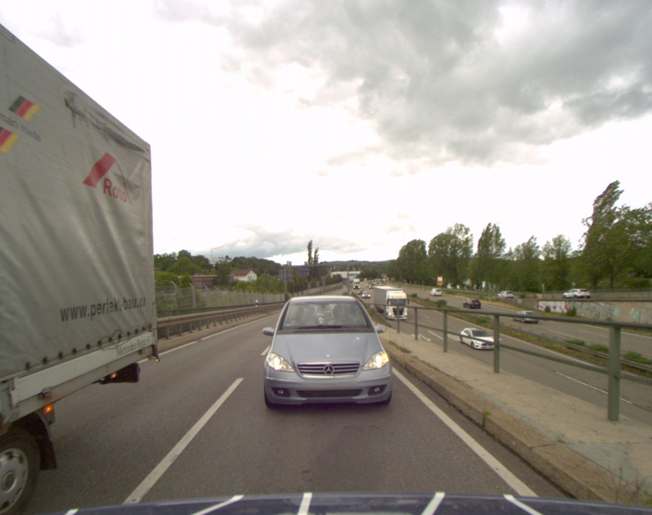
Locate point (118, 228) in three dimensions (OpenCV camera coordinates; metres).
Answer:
(-2.12, -0.28, 3.92)

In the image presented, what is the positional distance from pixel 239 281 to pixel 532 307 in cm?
4905

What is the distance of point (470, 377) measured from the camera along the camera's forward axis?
6788 mm

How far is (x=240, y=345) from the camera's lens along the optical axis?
1348 cm

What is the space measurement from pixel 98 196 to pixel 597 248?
71.2 meters

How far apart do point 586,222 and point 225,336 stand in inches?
2537

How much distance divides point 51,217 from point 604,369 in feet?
103

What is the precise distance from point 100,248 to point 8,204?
1.16m

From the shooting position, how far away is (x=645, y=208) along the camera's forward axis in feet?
170

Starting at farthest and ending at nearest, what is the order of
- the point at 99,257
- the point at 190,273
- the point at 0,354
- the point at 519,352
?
the point at 519,352
the point at 190,273
the point at 99,257
the point at 0,354

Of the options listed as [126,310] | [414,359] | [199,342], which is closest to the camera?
[126,310]

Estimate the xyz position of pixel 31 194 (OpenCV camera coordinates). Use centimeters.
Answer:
(-205, -42, 267)

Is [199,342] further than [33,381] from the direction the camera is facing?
Yes

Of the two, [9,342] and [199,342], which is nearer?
[9,342]

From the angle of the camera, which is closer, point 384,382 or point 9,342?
point 9,342

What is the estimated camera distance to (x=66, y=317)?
2.92 metres

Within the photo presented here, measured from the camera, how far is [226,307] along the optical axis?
25.1 metres

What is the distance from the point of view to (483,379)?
6559 mm

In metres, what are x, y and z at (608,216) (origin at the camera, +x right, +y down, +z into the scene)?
(41.03, -5.62, 60.39)

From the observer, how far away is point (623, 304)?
149 feet

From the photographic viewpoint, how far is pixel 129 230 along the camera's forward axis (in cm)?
413

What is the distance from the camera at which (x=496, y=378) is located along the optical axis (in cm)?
629

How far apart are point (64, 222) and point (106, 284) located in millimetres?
809
